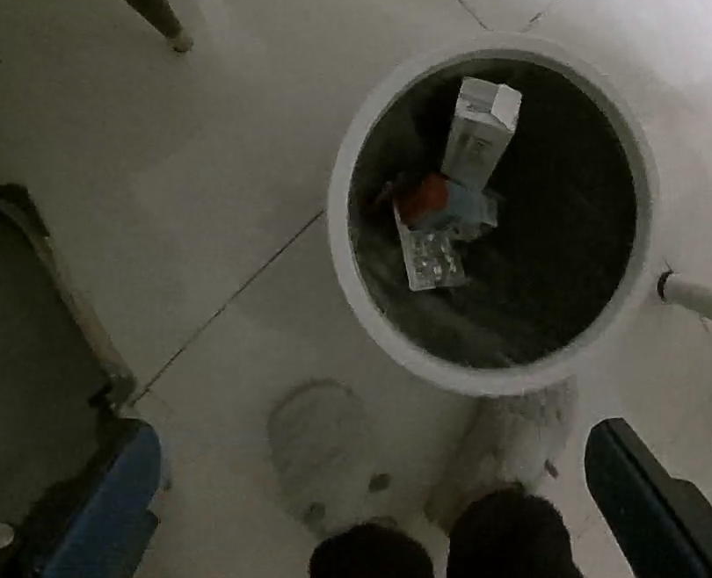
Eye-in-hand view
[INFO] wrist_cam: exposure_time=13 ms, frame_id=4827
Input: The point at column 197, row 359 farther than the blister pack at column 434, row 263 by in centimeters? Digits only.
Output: 9.4
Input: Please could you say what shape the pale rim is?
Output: The pale rim is round.
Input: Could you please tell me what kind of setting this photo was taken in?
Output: It is a dimly lit indoor space with a pale floor that has dark seams.
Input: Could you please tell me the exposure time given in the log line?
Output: The exposure time is 13 ms.
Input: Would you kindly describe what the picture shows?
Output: Seen from above in dim light, a round container with a pale rim and dark inside holds a small white carton, a red and bluish item and what looks like a blister pack, with dark gripper fingers at the lower edges.
